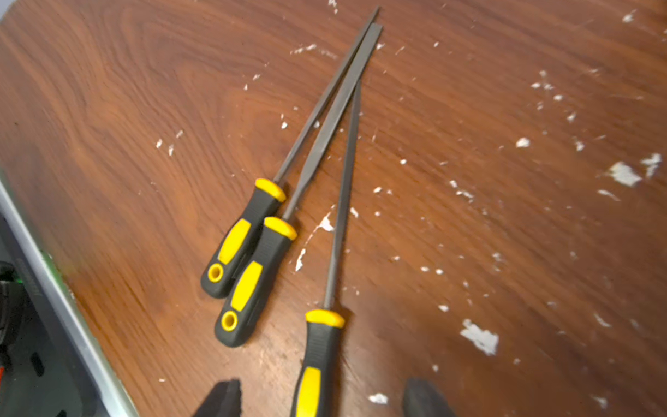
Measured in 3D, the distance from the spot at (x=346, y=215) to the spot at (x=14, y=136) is 29.1cm.
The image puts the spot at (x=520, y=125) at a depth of 18.0cm.
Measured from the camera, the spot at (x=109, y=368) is 20.3cm away.
